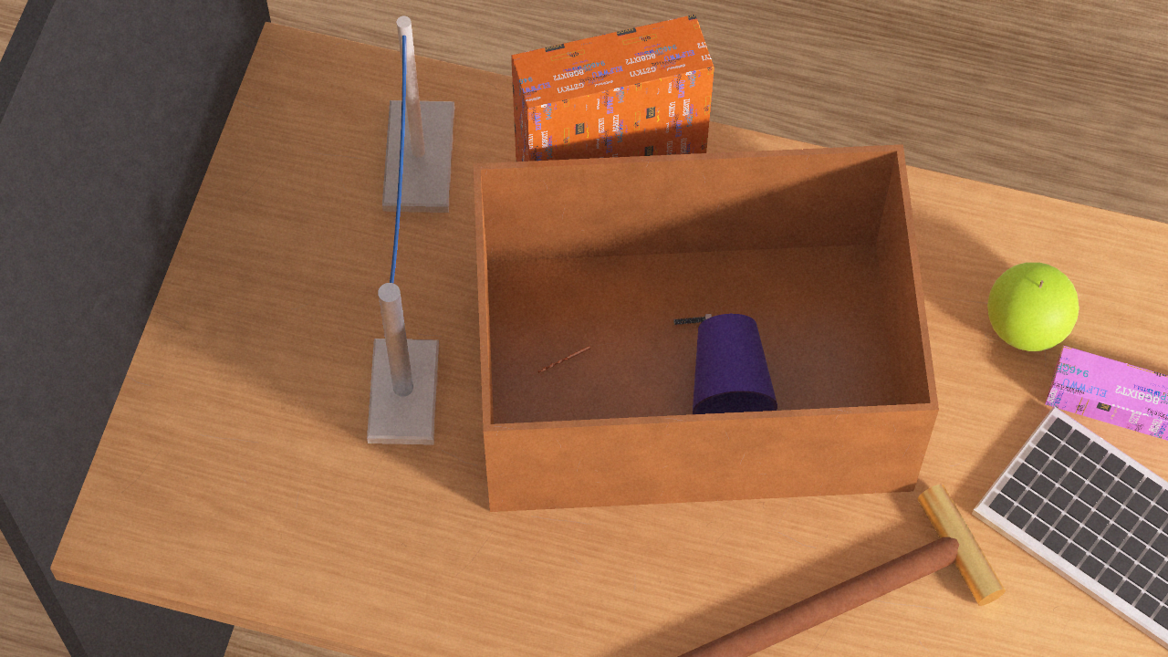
(1) What is the real-world size of the box seen at (615, 95) at its longest (feet)? Return JSON.
Solution: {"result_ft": 0.6}
(2) How far away does the hammer sit from the point where this was shot (feet)? Return JSON.
Solution: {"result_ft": 6.8}
(3) Estimate the camera's range to the bolt. Measure in feet. Return JSON.
Solution: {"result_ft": 7.2}
